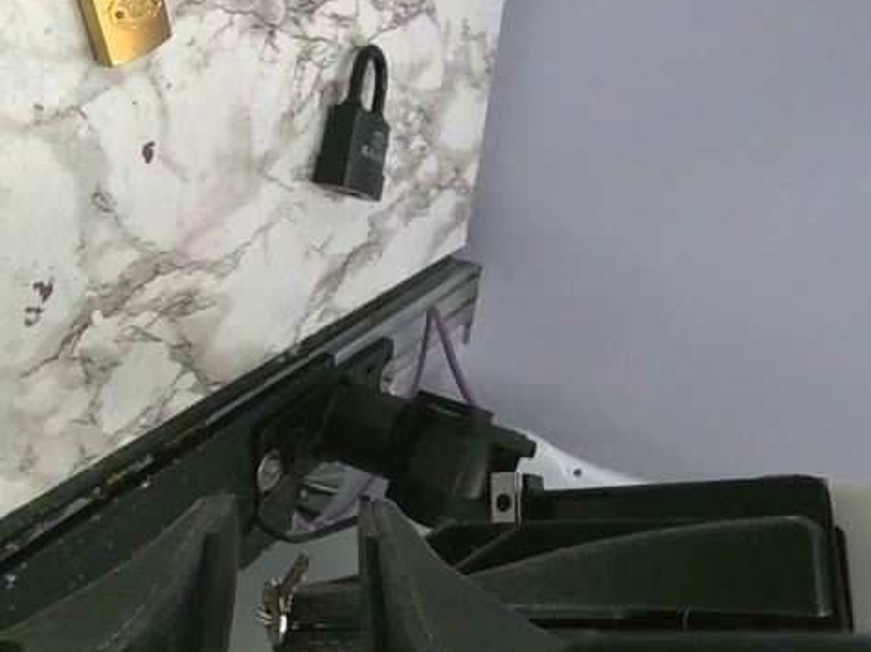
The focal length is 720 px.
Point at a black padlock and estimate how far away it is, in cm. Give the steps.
Position in the image: (357, 138)
Endpoints: (327, 111), (388, 126)
Size in the image = sqrt((388 - 327)^2 + (126 - 111)^2) = 63 px
True size: about 4.1 cm
Depth = focal length * true size / size in the image = 720 * 4.1 / 63 = 46.9 cm
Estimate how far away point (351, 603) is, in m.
0.168
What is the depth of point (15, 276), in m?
0.278
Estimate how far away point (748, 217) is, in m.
0.630
